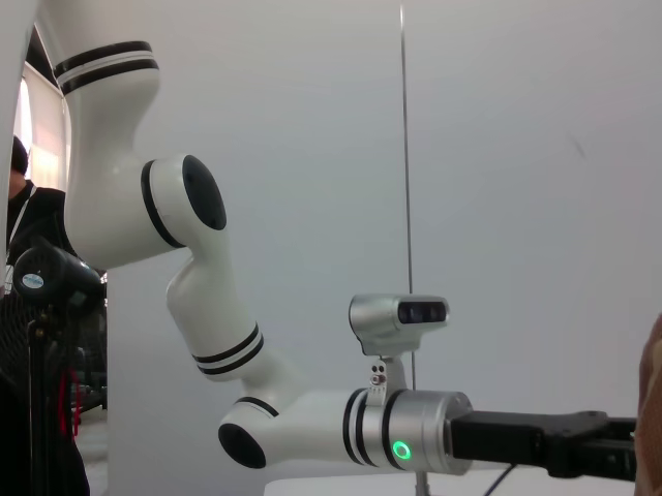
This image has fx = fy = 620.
The range from the camera to the surface at (644, 274) is 86.0 centimetres.
In this image, the depth of the surface at (460, 180) is roughly 84.6 centimetres.
Measured in 3D, the distance from the surface at (528, 310) to the surface at (567, 29) is 39.0 centimetres.
The photo places the surface at (528, 310) at a depth of 84.5 centimetres.
